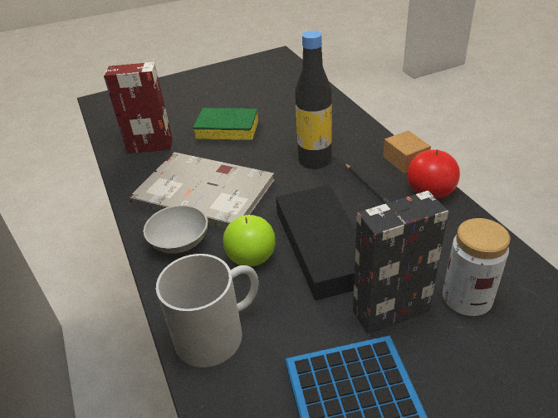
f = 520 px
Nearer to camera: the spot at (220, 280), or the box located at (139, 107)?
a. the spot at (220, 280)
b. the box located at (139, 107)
a.
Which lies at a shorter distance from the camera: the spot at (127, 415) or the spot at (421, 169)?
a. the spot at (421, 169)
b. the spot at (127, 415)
a.
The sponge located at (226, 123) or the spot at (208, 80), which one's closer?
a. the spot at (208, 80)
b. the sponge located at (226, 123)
b.
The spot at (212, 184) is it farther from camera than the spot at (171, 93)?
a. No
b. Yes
a.
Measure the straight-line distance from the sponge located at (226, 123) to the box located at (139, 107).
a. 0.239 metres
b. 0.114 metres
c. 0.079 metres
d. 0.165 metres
d.
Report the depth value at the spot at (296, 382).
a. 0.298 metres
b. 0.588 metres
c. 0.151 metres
b.
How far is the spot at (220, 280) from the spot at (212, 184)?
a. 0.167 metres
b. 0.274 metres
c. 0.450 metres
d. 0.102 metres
b.
